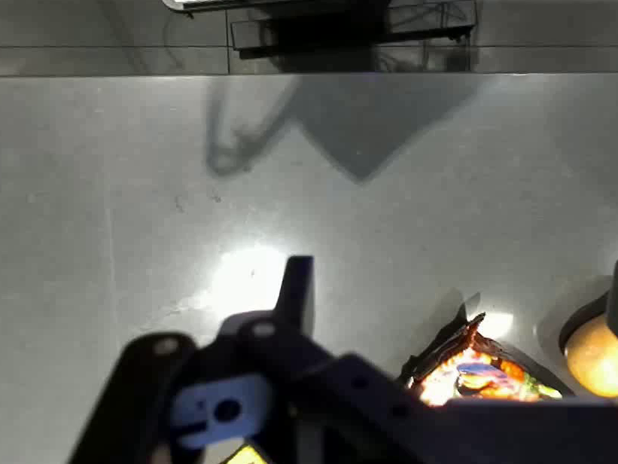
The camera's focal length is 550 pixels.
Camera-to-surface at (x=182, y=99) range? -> ~47.4 cm.
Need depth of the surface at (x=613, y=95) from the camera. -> ~47.6 cm.
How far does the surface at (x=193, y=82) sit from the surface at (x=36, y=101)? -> ~12.5 cm.
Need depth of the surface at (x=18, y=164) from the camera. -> ~48.0 cm.
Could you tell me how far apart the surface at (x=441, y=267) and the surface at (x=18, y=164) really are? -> ~36.8 cm.
